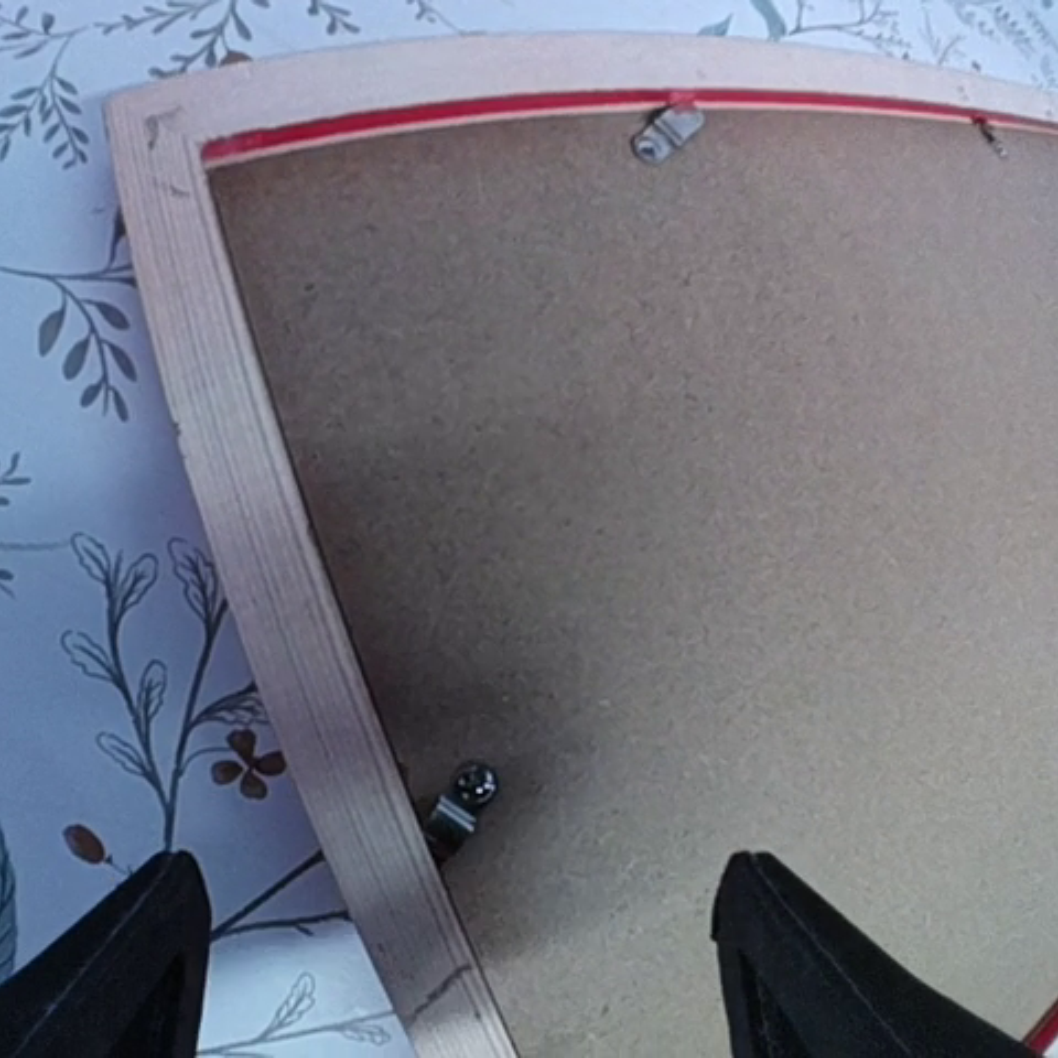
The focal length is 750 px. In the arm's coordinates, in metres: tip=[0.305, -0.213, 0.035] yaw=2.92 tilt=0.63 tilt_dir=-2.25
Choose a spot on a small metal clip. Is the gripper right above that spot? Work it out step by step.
Small metal clip: pixel (671, 126)
Going straight down, the gripper lands at: (434, 865)
Gap right in the picture ≈ 0.056 m
Gap up in the picture ≈ 0.143 m
Picture right, in the arm's axes = (cos(yaw), sin(yaw)) = (cos(2.92), sin(2.92)) = (-0.976, 0.220)
Picture up, in the arm's axes = (-sin(yaw), cos(yaw)) = (-0.220, -0.976)
Move = gap right * picture right + gap up * picture up = 0.056 * (-0.976, 0.220) + 0.143 * (-0.220, -0.976) = (-0.086, -0.127) m
Goal = tip + move = (0.305, -0.213) + (-0.086, -0.127) = (0.219, -0.340) m
Length of the move = sqrt((-0.086)^2 + (-0.127)^2) = 0.153 m
Lined up (within 0.02 m)? 0.153 >= 0.02, so no
